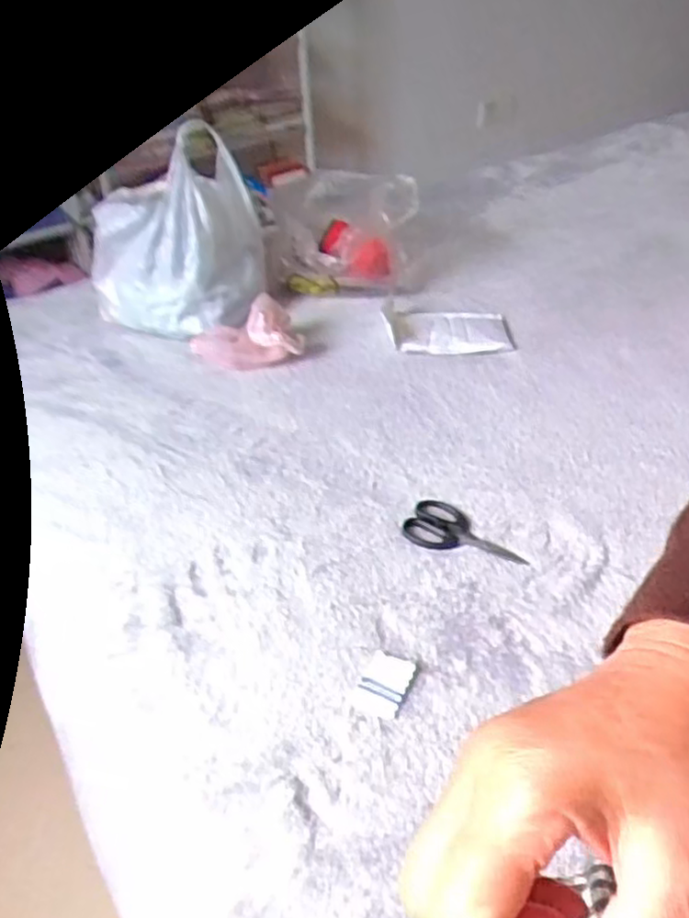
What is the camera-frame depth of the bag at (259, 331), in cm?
91.2
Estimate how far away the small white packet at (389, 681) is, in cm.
52.4
